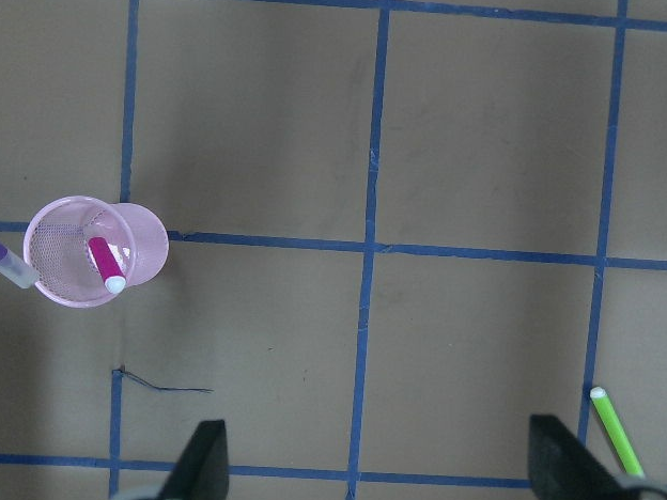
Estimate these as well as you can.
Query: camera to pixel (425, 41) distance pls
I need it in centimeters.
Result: About 48.9 centimeters
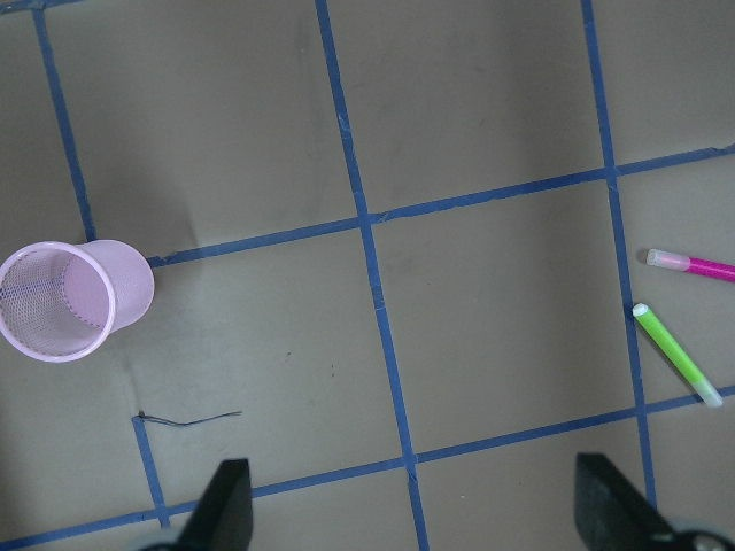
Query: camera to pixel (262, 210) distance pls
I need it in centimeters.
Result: About 49.0 centimeters
